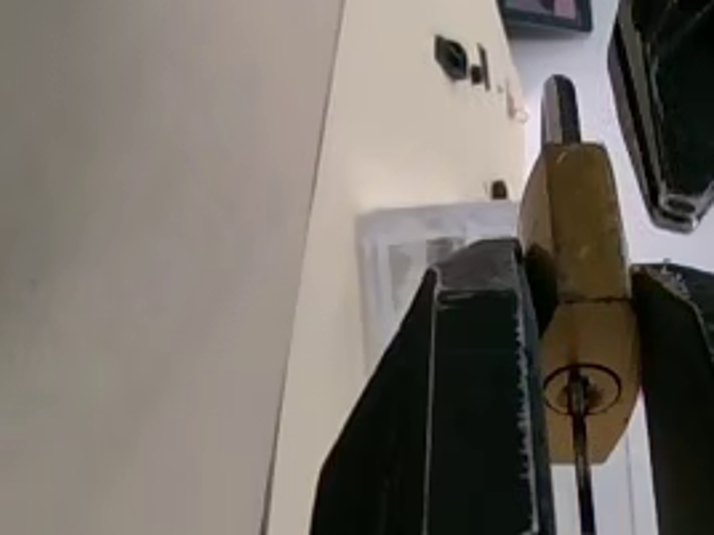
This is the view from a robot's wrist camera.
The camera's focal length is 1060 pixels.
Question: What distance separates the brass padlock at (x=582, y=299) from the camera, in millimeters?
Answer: about 95 millimeters

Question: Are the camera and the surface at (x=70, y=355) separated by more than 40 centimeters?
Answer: no

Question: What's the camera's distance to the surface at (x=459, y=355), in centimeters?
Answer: about 7.5 centimeters

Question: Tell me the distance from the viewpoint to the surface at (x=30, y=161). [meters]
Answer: about 0.239 meters

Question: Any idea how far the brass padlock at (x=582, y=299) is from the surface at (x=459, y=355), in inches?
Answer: about 1.0 inches

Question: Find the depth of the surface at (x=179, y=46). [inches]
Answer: about 12.3 inches

